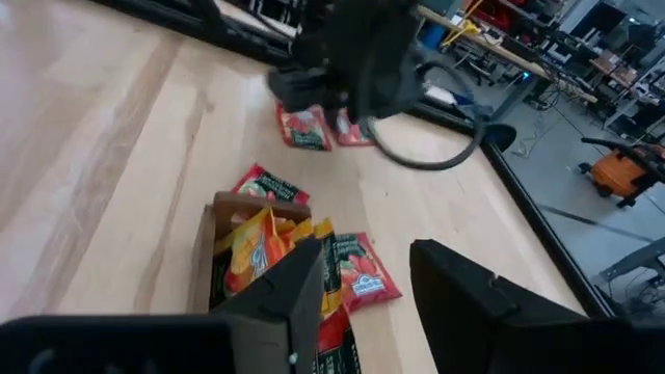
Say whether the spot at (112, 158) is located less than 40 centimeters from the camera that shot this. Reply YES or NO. YES
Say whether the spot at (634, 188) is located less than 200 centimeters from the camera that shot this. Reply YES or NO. NO
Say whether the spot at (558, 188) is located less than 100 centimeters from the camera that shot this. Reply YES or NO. NO
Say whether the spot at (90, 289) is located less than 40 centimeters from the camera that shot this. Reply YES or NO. YES
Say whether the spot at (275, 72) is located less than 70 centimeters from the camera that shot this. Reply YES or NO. YES
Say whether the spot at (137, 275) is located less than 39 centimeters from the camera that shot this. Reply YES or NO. YES
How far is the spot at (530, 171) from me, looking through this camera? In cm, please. approx. 308.7 centimeters
